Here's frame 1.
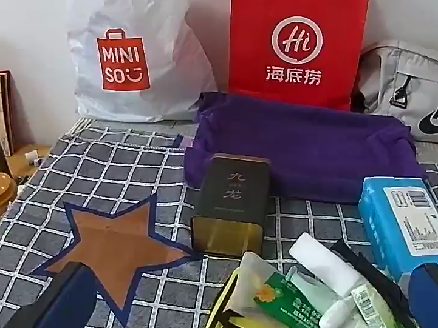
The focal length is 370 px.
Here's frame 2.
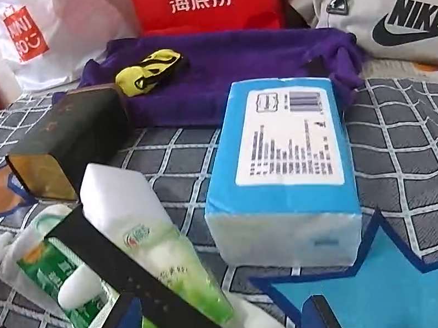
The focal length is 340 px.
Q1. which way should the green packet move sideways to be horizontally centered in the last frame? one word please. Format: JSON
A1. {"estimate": "right"}

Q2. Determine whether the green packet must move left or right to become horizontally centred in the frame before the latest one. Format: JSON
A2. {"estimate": "left"}

